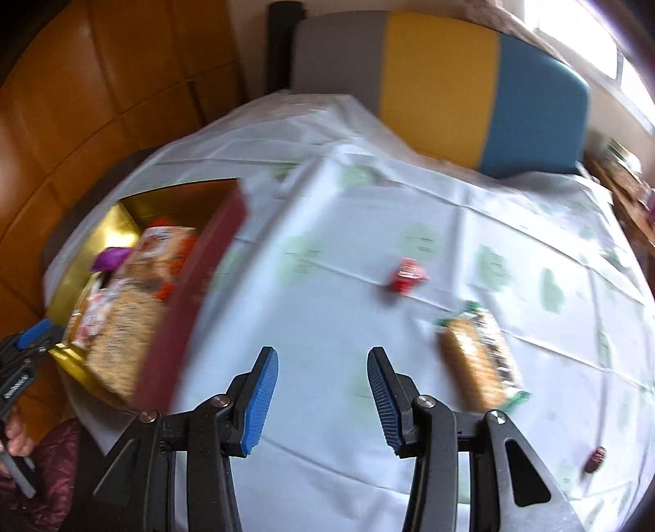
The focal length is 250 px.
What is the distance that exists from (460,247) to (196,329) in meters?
0.285

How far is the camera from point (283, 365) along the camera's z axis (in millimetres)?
192

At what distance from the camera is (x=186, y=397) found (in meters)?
0.172

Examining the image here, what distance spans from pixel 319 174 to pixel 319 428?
0.282 metres

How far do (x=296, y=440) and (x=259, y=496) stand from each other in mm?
56

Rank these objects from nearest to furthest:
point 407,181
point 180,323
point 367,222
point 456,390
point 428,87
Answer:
1. point 456,390
2. point 180,323
3. point 367,222
4. point 407,181
5. point 428,87

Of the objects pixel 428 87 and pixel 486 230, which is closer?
pixel 486 230

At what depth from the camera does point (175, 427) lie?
2.45 inches

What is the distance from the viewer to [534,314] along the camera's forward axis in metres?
0.196

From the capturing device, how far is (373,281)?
230 millimetres

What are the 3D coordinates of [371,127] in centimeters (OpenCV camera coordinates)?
(15.3, -48.0, 64.1)

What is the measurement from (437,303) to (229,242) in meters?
0.223

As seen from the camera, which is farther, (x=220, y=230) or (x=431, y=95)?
(x=431, y=95)

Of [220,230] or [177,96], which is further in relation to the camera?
[177,96]

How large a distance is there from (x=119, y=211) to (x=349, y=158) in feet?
1.313

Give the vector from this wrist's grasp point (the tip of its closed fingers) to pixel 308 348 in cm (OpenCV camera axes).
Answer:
(-1.1, 1.4, 6.9)

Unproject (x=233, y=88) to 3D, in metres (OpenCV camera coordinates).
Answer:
(-0.472, -1.061, 0.980)

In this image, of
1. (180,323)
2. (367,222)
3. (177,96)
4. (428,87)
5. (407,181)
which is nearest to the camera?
(180,323)

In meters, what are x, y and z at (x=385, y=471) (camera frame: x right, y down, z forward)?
(0.046, 0.133, 0.140)

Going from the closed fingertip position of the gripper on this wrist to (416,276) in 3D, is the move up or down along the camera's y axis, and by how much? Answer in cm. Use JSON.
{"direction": "up", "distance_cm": 4.6}

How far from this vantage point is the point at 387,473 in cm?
13.9

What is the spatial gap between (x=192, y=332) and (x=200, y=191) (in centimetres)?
18.2

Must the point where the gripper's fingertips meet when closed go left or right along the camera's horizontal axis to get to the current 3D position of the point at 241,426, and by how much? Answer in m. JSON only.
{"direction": "left", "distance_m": 0.025}

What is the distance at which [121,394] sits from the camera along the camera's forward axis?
15.4cm

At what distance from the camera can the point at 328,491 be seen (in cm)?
13.4

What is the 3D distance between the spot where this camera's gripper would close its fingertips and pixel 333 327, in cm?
7.9

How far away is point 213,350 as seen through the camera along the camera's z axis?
0.195 m
